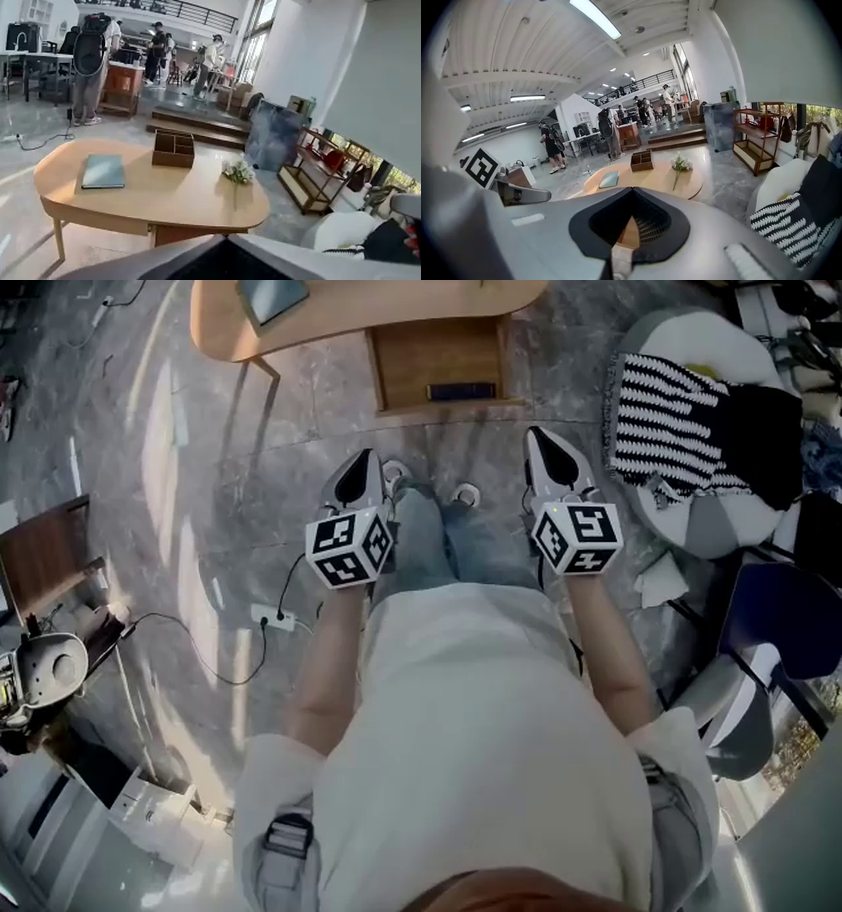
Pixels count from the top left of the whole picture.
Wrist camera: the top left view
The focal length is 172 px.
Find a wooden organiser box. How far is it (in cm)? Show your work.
Location: (174, 149)
Edge pixels: (154, 146), (194, 150)
Apparent size = √((194 - 154)² + (150 - 146)²) = 40 px
Physical size ≈ 19.6 cm
Distance = focal length · physical size / apparent size = 172 · 19.6 / 40 = 84.3 cm
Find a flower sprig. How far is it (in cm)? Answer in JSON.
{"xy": [238, 173], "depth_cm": 80.5}
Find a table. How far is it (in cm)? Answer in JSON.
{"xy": [155, 199], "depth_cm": 56.2}
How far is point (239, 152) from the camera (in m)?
2.37
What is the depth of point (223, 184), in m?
0.77
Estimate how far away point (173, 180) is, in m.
0.69
